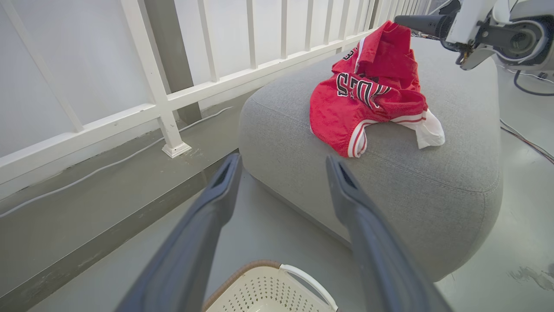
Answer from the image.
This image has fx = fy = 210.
### What's the depth to pixel (194, 34)? Tell me briefly.
Roughly 80.3cm.

### Estimate the distance from the camera to pixel (236, 221). Tell me briefly.
Estimated at 59.8cm.

### ok so pixel (304, 13) and pixel (272, 167), which one is further away from the camera in this shot
Tell me briefly.
Pixel (304, 13), I'd say.

### I need to know if pixel (111, 45) is closer than 30cm to the camera. (yes/no)
no

### Depth to pixel (455, 72), please. Answer in a sentence.
The depth is 55.2cm.

